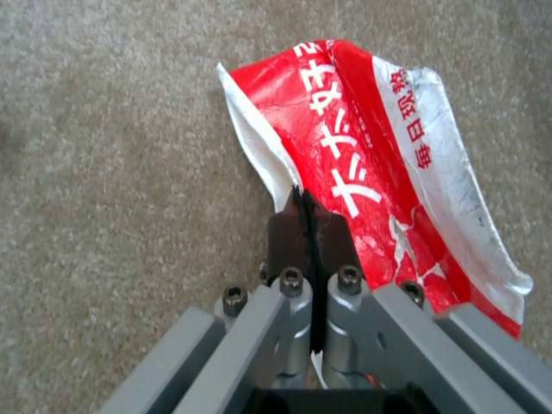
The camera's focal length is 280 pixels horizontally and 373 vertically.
depth of the red-and-white packet seen at x=374, y=167	15.3cm
depth of pixel x=142, y=240	13.9cm
depth of pixel x=140, y=75	16.7cm
